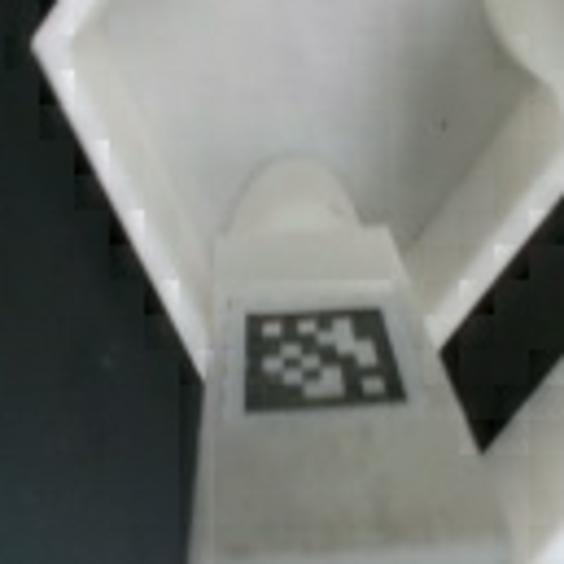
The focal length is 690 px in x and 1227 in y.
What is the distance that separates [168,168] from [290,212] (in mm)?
27

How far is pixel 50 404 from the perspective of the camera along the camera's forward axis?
6.35 inches

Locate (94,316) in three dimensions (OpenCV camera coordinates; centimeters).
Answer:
(-4.3, 0.5, 15.8)

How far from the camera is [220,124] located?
149mm

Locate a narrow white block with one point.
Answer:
[330, 483]

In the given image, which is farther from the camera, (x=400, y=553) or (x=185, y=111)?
(x=185, y=111)

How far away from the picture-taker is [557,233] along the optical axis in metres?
0.157

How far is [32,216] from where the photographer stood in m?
0.154

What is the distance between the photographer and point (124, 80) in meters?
0.147

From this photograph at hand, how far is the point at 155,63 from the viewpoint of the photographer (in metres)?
0.147

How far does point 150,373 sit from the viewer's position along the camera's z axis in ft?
0.527

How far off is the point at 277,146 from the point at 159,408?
0.148 ft

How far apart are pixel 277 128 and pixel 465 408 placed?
0.059 m

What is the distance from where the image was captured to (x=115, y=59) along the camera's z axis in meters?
0.146

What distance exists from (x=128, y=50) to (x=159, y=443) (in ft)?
0.171

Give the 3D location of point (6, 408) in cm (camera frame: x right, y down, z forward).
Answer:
(-6.4, 1.7, 16.1)

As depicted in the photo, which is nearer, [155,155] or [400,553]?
[400,553]

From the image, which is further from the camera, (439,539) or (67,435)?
(67,435)
